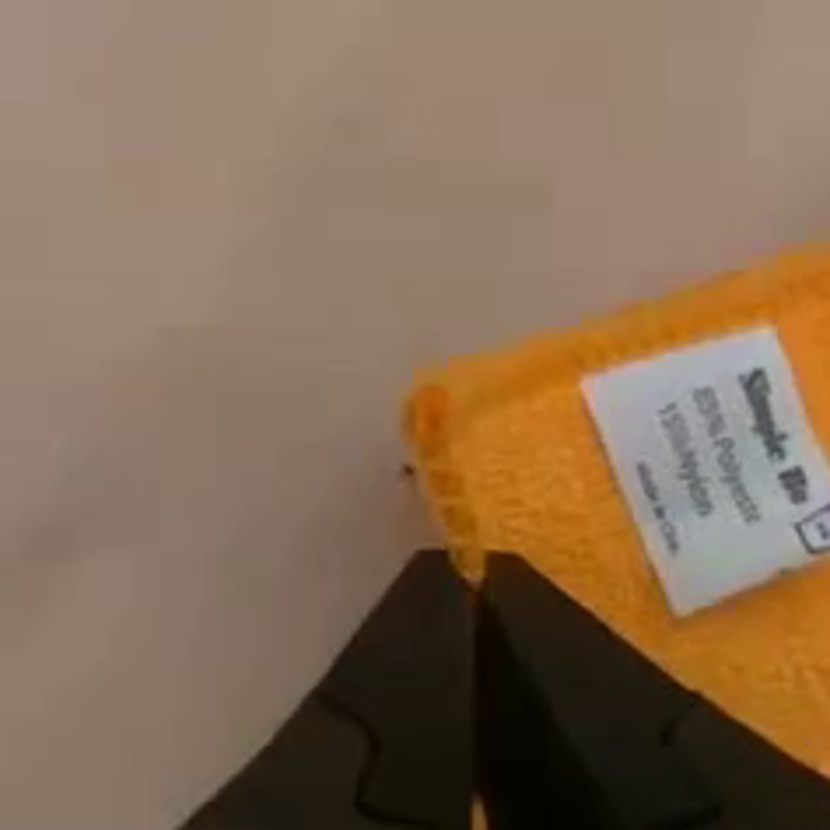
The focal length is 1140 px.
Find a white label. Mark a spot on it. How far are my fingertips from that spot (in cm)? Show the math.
Where the fingertips would meet: pixel (482, 594), depth ≈ 10.9 cm
White label: pixel (719, 478), depth ≈ 11.9 cm
Ahead = object depth − fingertip depth = 11.9 − 10.9 = 1.0 cm
Right of the fingertips ≈ 2.6 cm
Down from the fingertips ≈ -1.0 cm
Total distance = √(ahead² + right² + down²) = √(1.0² + 2.6² + (-1.0)²) = 3.0 cm
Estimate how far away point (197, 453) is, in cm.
12.5
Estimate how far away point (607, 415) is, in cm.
12.0
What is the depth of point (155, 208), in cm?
13.0
